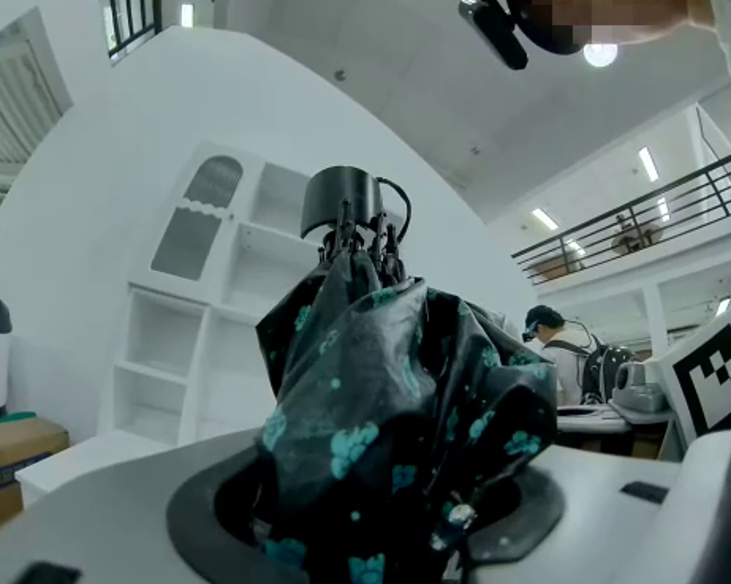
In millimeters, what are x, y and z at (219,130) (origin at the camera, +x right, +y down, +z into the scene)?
(-826, -935, 1100)

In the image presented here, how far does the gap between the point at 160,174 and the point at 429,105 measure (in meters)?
4.113

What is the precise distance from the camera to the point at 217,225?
0.790m

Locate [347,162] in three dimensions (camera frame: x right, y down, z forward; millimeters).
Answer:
(-113, -822, 1412)

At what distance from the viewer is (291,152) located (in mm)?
1259

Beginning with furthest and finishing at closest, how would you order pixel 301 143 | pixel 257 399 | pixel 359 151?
pixel 359 151 > pixel 301 143 > pixel 257 399

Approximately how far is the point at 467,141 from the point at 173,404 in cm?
521.6

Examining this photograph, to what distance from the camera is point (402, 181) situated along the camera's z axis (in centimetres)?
158.8

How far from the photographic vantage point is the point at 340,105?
1.596m

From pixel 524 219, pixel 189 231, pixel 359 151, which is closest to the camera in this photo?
pixel 189 231

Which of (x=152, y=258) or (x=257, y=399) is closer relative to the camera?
(x=152, y=258)

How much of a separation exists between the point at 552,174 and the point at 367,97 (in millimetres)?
3632

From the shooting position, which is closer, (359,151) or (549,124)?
(359,151)

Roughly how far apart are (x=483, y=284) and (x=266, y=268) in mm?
1461

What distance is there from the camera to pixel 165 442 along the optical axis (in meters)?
0.643

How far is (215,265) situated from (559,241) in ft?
15.962

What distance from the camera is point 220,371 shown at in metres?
0.890

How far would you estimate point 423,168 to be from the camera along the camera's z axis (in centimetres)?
176.7

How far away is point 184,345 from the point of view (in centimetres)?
82.3

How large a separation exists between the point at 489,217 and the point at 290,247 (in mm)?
4938

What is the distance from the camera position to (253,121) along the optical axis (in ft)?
3.988

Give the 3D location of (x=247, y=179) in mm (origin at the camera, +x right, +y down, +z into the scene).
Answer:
(-485, -472, 886)

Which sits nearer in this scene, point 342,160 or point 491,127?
point 342,160
